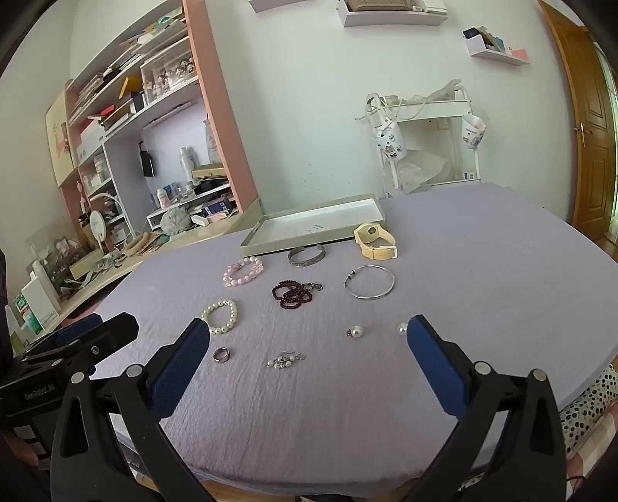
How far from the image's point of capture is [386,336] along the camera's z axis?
0.760ft

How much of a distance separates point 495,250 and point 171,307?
569 millimetres

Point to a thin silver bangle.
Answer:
(370, 287)

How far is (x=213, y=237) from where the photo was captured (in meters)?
0.713

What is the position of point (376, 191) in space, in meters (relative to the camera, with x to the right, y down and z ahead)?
(0.323, -0.279, 1.064)

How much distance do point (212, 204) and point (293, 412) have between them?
844 millimetres

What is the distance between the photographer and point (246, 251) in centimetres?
47.7

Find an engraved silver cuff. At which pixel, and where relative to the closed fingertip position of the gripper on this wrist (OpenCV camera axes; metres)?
[307,256], offset (-0.002, -0.028, 0.302)

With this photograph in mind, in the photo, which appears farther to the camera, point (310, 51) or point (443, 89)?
point (310, 51)

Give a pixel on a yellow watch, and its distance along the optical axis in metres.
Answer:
(375, 239), 0.419 metres

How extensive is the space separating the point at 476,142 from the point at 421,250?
618 mm

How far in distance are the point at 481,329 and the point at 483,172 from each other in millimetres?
1177

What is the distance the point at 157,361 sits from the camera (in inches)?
2.66

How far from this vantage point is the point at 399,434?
5.34 inches

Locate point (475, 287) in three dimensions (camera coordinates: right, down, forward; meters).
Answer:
(0.214, 0.046, 0.247)

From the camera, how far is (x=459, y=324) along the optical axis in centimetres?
21.1

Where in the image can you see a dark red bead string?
(294, 294)

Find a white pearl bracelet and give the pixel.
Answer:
(221, 317)

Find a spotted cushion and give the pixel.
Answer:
(587, 406)

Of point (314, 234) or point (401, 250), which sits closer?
point (401, 250)

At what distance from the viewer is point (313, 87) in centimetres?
85.8

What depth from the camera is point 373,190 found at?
1.063 metres

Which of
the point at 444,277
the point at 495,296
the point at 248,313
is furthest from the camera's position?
the point at 248,313
